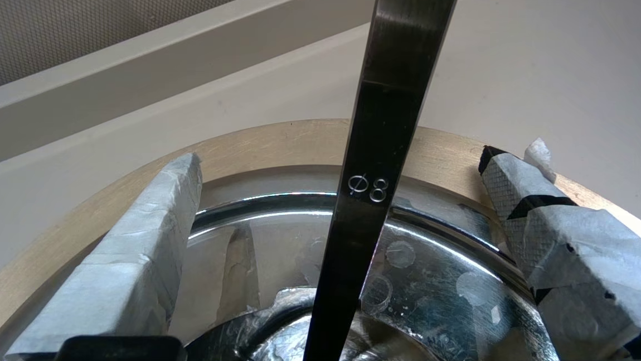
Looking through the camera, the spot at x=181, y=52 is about 16.5 cm away.
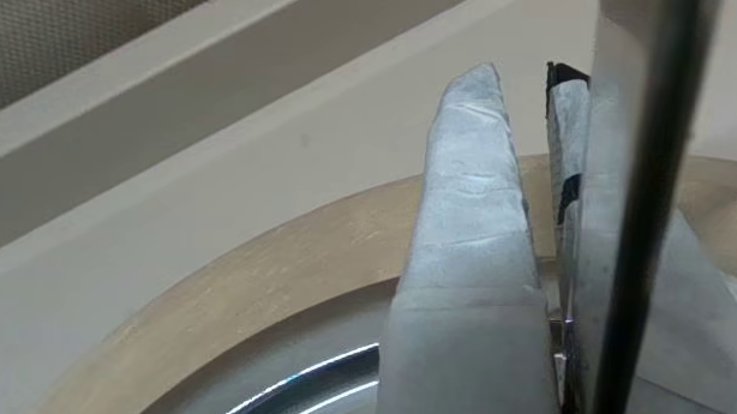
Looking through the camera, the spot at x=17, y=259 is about 21.6 cm away.
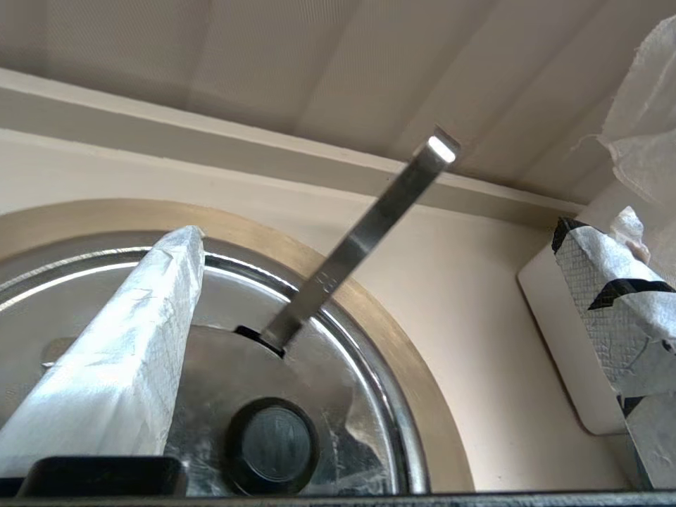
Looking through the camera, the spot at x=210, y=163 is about 30.4 cm away.
